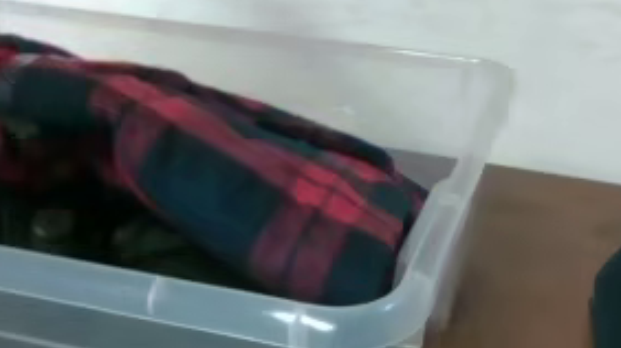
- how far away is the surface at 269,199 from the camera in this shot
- ~26.5 cm.
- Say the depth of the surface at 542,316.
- ~41.0 cm.
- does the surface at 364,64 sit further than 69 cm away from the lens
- No.
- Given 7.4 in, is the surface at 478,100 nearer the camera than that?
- No.
